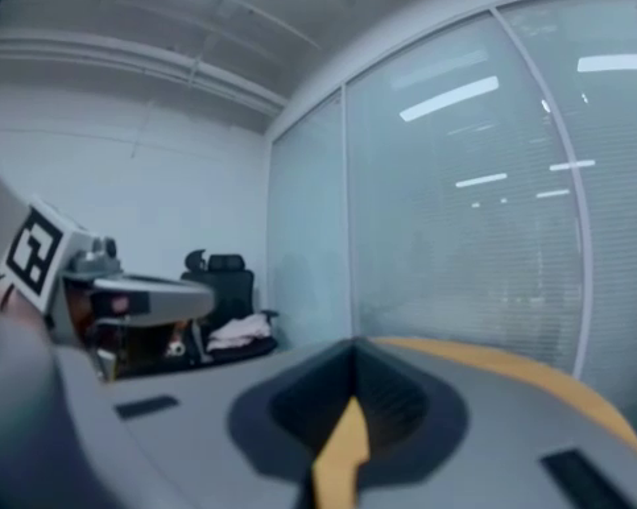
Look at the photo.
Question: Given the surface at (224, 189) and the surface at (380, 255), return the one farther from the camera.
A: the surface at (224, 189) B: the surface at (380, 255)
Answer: A

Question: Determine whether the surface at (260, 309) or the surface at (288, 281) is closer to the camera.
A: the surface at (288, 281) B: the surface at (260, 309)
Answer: A

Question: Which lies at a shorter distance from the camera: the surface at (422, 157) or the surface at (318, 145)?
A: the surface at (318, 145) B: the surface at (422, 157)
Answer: B

